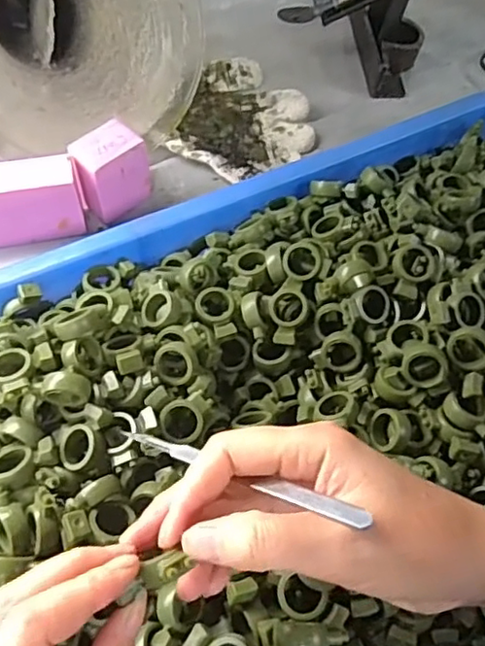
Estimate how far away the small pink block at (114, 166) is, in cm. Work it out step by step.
Edge pixels: (99, 126), (128, 213)
Physical span ≈ 7.9 cm
Span in the image = √((128 − 99)² + (213 − 126)²) = 92 px
Focal length ≈ 610 px
Depth = focal length × physical span ÷ span in the image = 610 × 7.9 ÷ 92 = 52.4 cm
